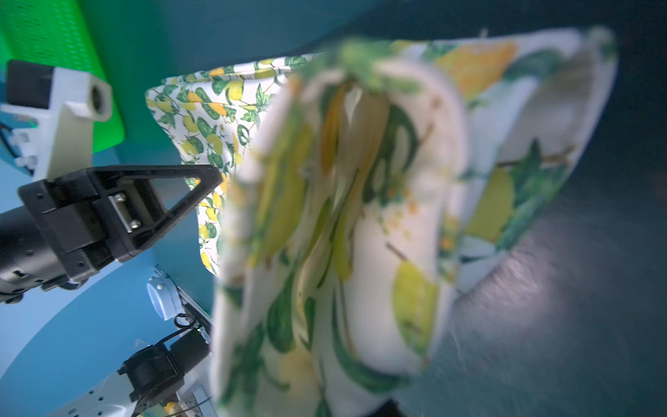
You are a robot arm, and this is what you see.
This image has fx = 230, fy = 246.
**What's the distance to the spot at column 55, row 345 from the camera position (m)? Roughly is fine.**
0.56 m

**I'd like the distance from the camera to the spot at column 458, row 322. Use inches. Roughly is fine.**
6 in

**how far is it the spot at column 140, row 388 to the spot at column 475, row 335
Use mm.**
547 mm

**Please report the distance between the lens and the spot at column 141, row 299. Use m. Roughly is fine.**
0.68 m

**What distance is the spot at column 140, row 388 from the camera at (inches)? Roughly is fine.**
16 in

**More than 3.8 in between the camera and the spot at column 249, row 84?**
yes

